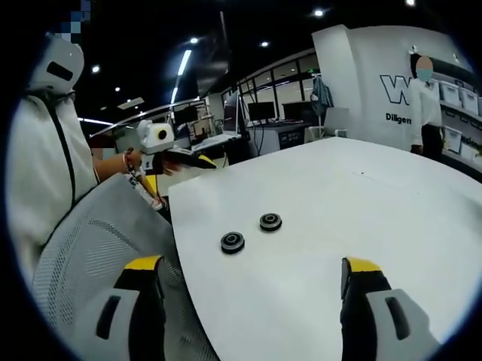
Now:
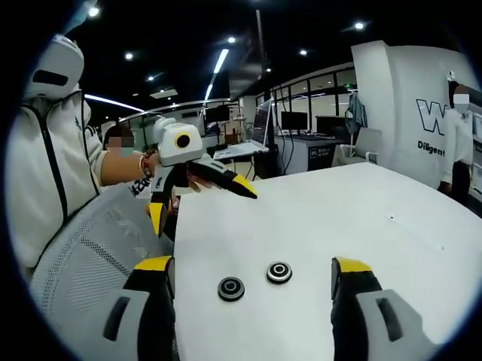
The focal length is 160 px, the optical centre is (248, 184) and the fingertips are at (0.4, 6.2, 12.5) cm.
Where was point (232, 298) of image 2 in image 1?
[234, 249]
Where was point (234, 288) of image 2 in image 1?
[235, 240]
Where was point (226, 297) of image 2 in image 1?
[228, 249]
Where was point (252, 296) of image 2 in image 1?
[251, 245]
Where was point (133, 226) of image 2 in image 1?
[134, 207]
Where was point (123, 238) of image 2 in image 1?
[128, 216]
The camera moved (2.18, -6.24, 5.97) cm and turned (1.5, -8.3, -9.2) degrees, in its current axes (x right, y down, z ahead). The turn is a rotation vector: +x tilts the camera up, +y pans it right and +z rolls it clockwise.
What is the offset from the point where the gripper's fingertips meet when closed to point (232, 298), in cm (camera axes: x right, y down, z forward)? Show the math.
In image 1: (234, 249)
Lens distortion: too large to triangulate
Depth by eye ≈ 19.7 cm
Right of the camera ≈ -2.4 cm
Down from the camera ≈ 17.3 cm
From the fingertips = (right, down, depth) − fingertips = (-2.4, 17.3, 19.7) − (0.4, 6.2, 12.5) = (-2.8, 11.1, 7.2) cm
Between the fingers? no
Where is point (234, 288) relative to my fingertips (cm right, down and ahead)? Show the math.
In image 1: (235, 240)
Lens distortion: too large to triangulate
Depth by eye ≈ 21.1 cm
Right of the camera ≈ -2.2 cm
Down from the camera ≈ 16.2 cm
From the fingertips = (right, down, depth) − fingertips = (-2.2, 16.2, 21.1) − (0.4, 6.2, 12.5) = (-2.6, 10.0, 8.6) cm
Between the fingers? no
